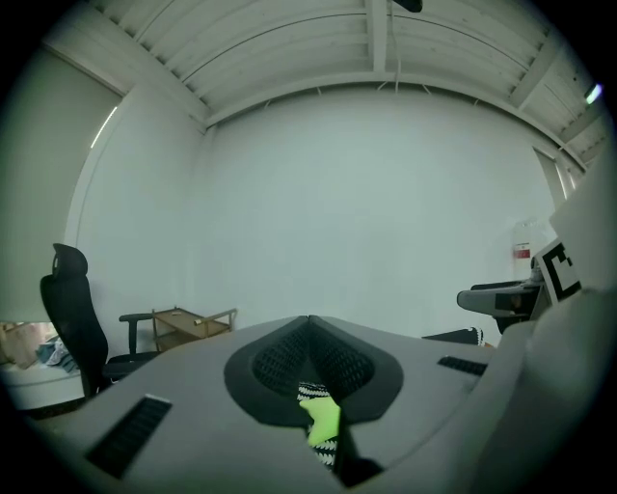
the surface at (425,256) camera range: 0.73 m
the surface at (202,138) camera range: 1.30 m
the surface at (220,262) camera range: 1.07 m
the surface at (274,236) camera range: 0.98 m
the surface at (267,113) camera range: 1.17 m
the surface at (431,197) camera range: 0.75 m
